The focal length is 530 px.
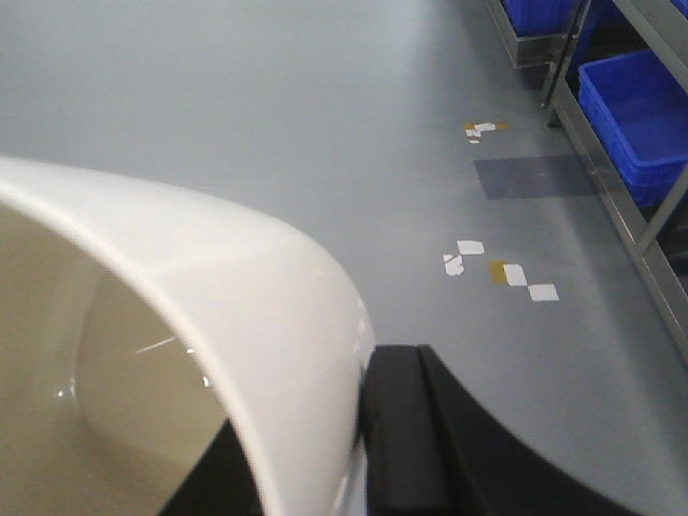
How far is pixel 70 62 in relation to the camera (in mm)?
2005

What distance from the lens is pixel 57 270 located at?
0.161m

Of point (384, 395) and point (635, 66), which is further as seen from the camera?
point (635, 66)

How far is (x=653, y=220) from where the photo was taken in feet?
3.811

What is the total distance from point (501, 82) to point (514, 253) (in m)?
0.745

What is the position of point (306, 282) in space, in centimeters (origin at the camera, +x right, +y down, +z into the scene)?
(-0.8, 0.9, 11.8)

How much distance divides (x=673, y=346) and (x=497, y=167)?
65.6 cm

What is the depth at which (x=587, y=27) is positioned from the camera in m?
1.442

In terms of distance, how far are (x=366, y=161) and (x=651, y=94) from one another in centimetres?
80.1

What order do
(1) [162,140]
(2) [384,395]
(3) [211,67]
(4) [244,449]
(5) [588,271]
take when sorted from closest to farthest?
(4) [244,449], (2) [384,395], (5) [588,271], (1) [162,140], (3) [211,67]

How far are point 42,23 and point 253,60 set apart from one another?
0.959 metres

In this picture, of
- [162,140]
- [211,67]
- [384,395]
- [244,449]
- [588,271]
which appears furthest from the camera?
[211,67]

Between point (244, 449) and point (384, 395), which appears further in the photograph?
point (384, 395)

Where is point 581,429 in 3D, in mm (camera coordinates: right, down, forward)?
(482, 384, 1084)

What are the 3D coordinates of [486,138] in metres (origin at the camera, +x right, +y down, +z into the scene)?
(0.446, -0.318, 1.654)

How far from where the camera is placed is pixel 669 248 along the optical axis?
3.750ft

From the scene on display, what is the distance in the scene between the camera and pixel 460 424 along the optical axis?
0.087 m

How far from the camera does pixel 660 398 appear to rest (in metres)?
1.118

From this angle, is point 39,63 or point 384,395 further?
point 39,63

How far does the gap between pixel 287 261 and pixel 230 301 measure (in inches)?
1.16

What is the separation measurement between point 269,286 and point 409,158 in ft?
5.072

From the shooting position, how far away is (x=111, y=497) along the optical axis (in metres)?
0.168

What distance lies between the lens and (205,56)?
200.3 cm
